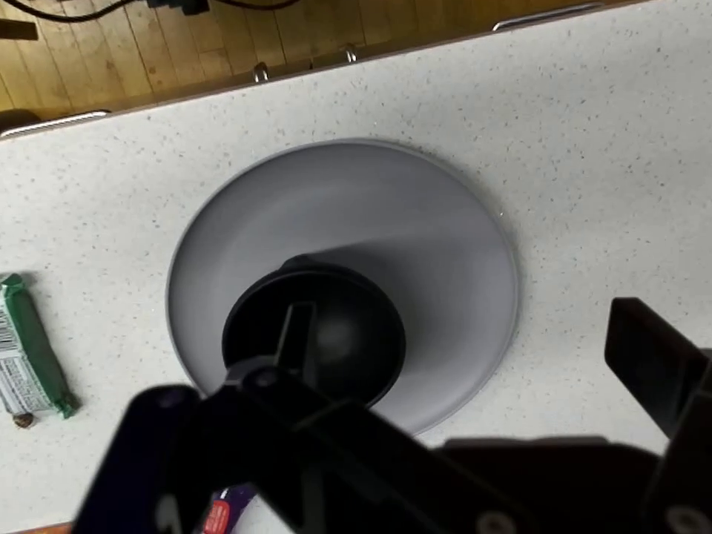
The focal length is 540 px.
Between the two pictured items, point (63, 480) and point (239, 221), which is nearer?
point (239, 221)

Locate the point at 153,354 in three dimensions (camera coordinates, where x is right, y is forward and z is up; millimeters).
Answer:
(-161, 431, -69)

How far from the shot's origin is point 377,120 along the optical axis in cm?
36.9

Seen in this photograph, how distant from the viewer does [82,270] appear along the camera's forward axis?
1.304 feet

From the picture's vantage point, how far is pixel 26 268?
0.39 metres

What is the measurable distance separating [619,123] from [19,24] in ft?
1.91

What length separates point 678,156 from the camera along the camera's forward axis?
0.40 metres

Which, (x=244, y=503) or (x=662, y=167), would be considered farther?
(x=244, y=503)

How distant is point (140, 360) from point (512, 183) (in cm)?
31.9

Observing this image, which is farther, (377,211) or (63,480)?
(63,480)

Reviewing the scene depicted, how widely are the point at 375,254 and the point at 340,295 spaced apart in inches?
2.46

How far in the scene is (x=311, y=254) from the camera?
1.323ft

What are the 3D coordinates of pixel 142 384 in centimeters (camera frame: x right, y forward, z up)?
(-17.3, 44.2, -9.5)

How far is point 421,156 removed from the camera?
36.6cm

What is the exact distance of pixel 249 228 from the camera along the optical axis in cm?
39.1

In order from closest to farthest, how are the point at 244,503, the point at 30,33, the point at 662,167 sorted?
the point at 662,167 < the point at 244,503 < the point at 30,33

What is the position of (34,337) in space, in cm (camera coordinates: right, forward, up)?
(-23.8, 40.4, -5.2)

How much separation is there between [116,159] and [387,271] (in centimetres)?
20.6

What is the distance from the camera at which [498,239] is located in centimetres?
40.1

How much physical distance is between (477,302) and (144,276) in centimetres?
25.4

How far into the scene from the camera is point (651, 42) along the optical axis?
361 mm

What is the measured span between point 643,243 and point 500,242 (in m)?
0.12

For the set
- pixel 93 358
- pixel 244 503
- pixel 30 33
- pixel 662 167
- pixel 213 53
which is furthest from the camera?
pixel 213 53
